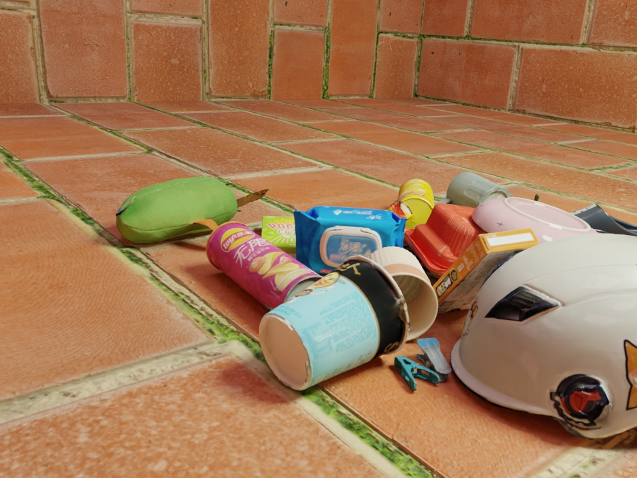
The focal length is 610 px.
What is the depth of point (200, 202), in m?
0.93
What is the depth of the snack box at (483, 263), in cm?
71.4
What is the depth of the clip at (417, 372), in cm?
61.3
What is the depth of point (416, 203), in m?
1.04
